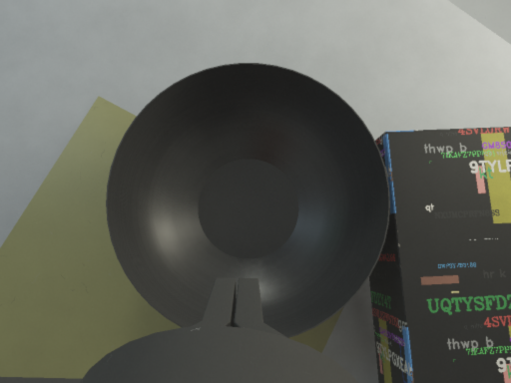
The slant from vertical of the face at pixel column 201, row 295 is 42°.
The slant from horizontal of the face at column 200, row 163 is 29°.
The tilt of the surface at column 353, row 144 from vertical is 17°.
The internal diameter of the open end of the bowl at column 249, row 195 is 21.3 centimetres.
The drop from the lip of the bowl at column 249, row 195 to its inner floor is 8.2 centimetres.
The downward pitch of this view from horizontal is 81°.
